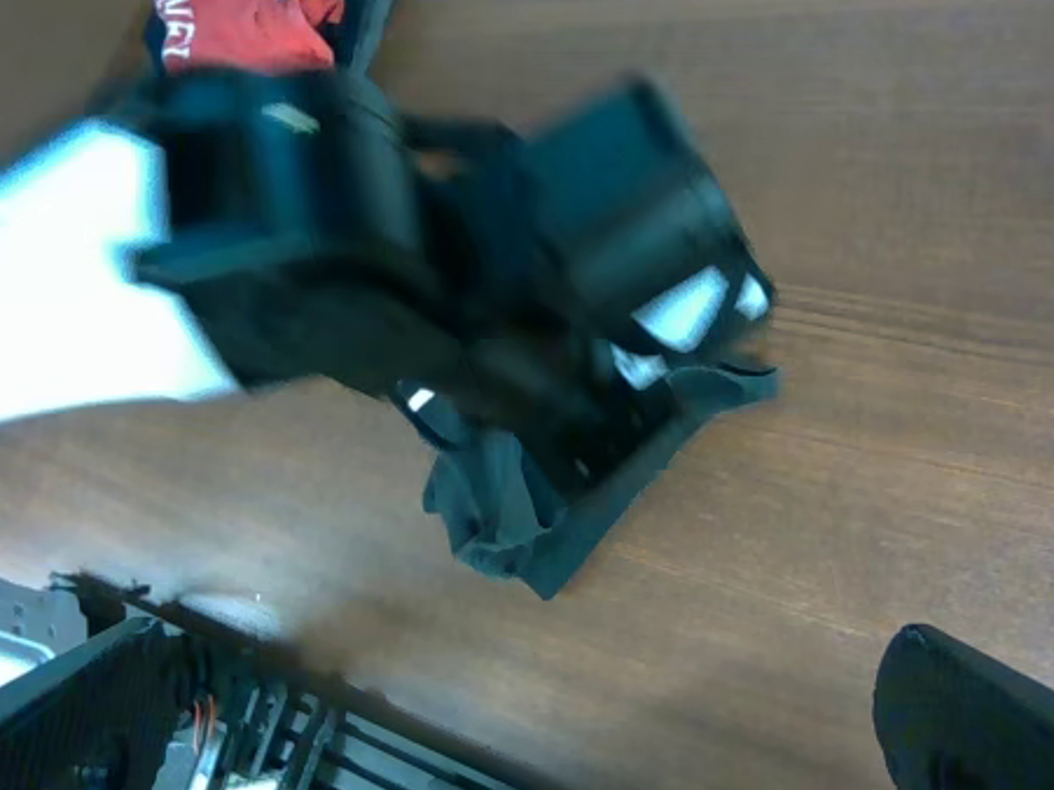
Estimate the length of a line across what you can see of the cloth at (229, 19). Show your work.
Physical size ~ 18.7 cm
Endpoints: (162, 19), (340, 19)
Size in pixels = 340 - 162 = 178 px
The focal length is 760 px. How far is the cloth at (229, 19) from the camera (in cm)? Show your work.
Depth = focal length * physical size / size in pixels = 760 * 18.7 / 178 = 79.8 cm
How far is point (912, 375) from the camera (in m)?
0.466
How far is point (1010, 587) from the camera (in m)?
0.406
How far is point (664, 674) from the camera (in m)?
0.461
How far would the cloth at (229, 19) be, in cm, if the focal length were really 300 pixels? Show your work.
Depth = focal length * physical size / size in pixels = 300 * 18.7 / 178 = 31.5 cm
